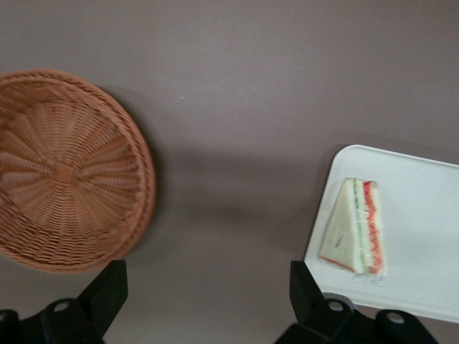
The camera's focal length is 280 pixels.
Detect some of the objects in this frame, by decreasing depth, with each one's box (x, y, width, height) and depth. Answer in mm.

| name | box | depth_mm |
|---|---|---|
| white tray | [305, 145, 154, 177] | 440 |
| round wicker basket | [0, 70, 155, 203] | 428 |
| sandwich | [319, 178, 68, 98] | 376 |

